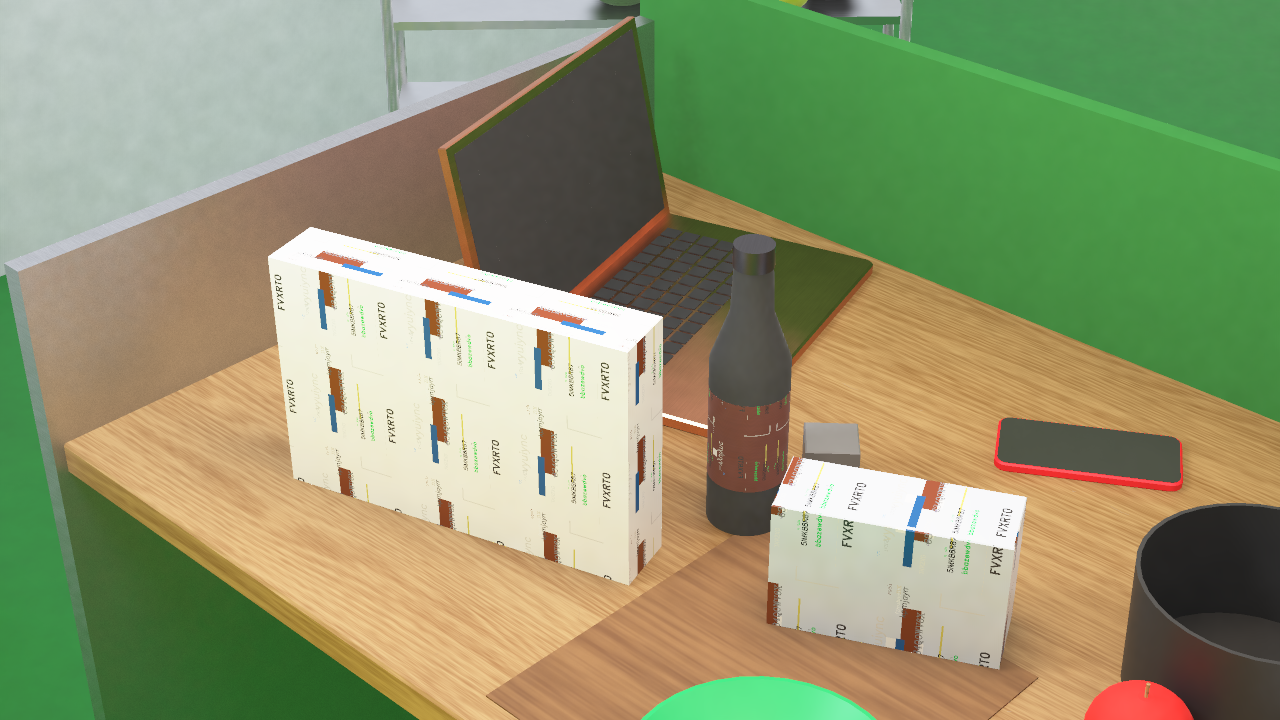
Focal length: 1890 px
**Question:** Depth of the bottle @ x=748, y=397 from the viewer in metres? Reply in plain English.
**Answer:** Estimated at 1.35 metres.

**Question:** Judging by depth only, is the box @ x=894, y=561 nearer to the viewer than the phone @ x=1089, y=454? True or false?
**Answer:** True.

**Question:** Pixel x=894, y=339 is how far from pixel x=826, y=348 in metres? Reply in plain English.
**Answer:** Around 0.06 metres, point to point.

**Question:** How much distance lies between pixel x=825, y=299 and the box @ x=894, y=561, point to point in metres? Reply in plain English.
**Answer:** Roughly 0.47 metres in a straight line.

